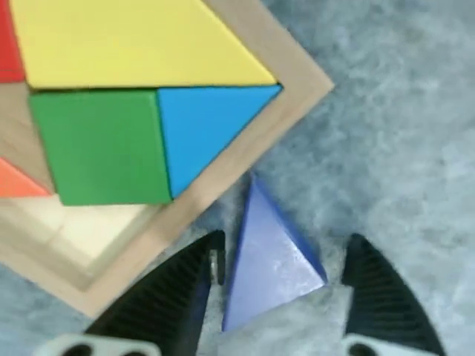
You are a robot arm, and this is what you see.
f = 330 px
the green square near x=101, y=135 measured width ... 35 mm
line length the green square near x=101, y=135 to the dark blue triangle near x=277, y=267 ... 71 mm
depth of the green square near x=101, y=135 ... 97 mm
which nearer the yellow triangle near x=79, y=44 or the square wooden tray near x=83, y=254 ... The yellow triangle
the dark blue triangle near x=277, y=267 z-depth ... 117 mm
